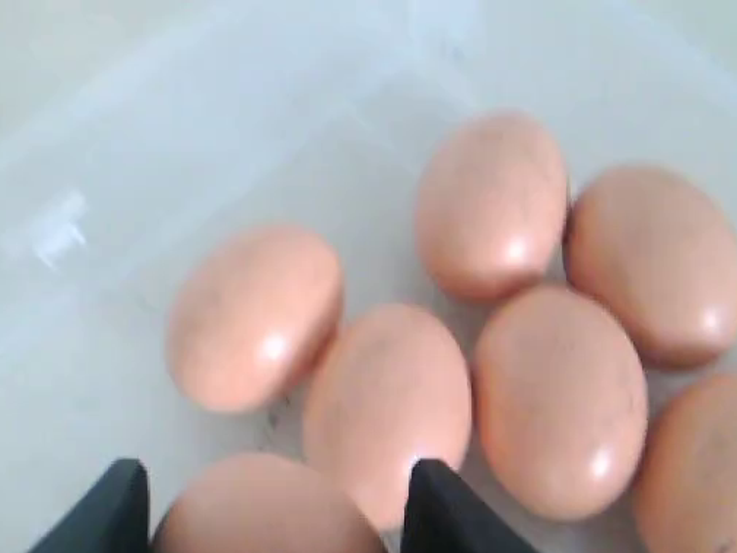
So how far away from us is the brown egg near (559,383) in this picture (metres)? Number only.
0.181

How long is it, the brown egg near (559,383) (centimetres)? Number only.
6.0

